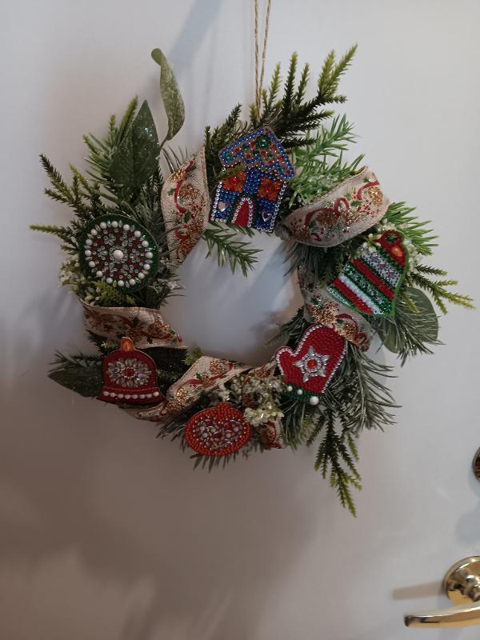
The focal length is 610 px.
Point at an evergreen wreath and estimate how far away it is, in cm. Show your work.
Position in the image: (242, 200)
Opposite edges: (108, 126), (390, 424)
Apparent span = sqrt((390 - 108)^2 + (424 - 126)^2) = 410 px
Physical span: about 37.8 cm
Distance = focal length * physical span / apparent span = 610 * 37.8 / 410 = 56.2 cm
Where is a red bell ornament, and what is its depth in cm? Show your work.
Position in the image: (130, 377)
Opposite edges: (122, 338), (141, 404)
Apparent span = sqrt((141 - 122)^2 + (404 - 338)^2) = 69 px
Physical span: about 6.4 cm
Distance = focal length * physical span / apparent span = 610 * 6.4 / 69 = 56.6 cm
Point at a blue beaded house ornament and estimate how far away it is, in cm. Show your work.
Position in the image: (253, 181)
Opposite edges: (241, 226), (267, 127)
Apparent span = sqrt((267 - 241)^2 + (226 - 127)^2) = 102 px
Physical span: about 9.1 cm
Distance = focal length * physical span / apparent span = 610 * 9.1 / 102 = 54.4 cm
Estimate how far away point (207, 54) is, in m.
0.594
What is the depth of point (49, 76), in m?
0.589
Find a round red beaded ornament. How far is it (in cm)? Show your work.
Position in the image: (118, 252)
Opposite edges: (85, 230), (154, 275)
Apparent span = sqrt((154 - 85)^2 + (275 - 230)^2) = 82 px
Physical span: about 7.3 cm
Distance = focal length * physical span / apparent span = 610 * 7.3 / 82 = 54.3 cm
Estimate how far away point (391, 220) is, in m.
0.560
